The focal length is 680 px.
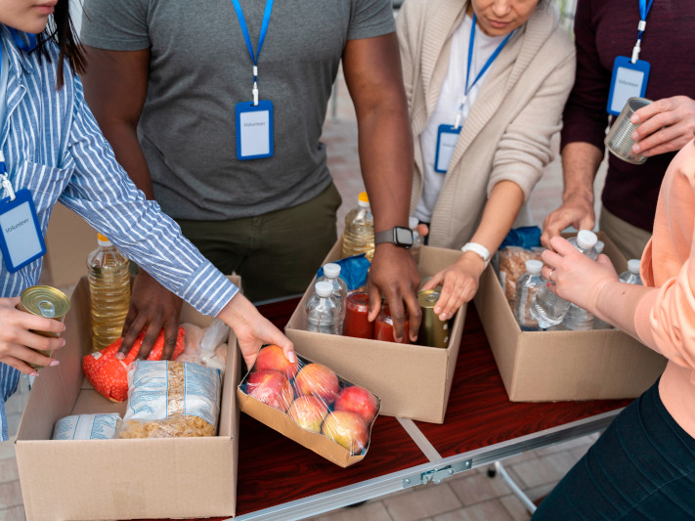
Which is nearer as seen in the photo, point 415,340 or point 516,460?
point 415,340

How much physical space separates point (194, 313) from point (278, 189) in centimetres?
47

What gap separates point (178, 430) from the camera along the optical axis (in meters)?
1.13

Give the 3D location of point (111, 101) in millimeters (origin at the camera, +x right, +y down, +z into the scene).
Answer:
(-546, -369, 1578)

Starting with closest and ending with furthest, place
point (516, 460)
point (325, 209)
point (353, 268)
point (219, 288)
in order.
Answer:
point (219, 288) → point (353, 268) → point (325, 209) → point (516, 460)

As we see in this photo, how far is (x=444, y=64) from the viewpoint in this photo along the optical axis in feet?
6.27

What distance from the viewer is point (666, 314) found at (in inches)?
37.7

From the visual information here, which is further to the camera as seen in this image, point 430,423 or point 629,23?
point 629,23

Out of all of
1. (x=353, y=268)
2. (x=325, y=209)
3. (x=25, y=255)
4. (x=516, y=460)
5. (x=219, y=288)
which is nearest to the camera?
(x=25, y=255)

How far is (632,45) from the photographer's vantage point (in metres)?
1.75

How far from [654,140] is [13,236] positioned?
1.28m

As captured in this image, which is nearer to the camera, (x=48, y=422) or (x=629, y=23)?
(x=48, y=422)

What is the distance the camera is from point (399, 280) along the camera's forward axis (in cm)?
149

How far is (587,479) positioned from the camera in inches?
48.9

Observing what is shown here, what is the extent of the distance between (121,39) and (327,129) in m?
4.79

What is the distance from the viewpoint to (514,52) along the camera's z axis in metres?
1.86

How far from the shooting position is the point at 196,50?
5.23 feet

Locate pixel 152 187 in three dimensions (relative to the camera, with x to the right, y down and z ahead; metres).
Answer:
(-0.46, -0.17, 1.62)

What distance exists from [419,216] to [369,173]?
0.35 m

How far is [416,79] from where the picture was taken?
1.95 meters

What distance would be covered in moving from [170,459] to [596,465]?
2.48ft

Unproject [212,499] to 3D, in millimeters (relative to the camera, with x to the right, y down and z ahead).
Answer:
(-224, 396, 1128)

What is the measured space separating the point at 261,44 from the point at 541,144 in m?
0.80
